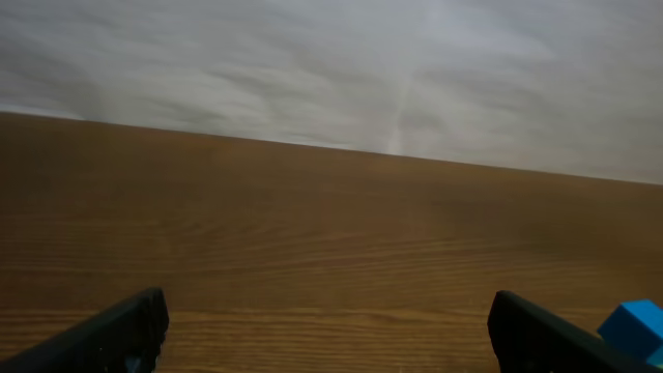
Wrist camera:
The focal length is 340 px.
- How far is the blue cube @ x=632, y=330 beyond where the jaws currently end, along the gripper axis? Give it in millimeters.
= 106
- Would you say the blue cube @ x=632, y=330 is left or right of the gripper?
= right
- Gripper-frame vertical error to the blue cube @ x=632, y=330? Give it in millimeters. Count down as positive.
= 117
